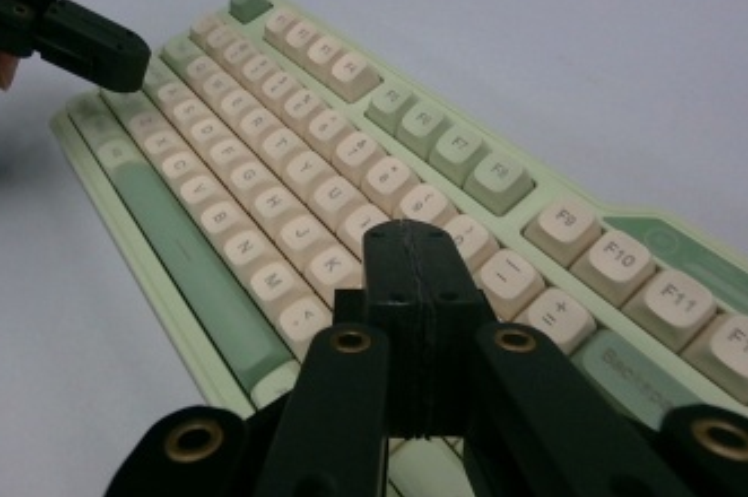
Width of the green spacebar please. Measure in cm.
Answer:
1.6 cm
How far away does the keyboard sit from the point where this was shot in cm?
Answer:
20.5 cm
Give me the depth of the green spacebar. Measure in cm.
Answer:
15.9 cm
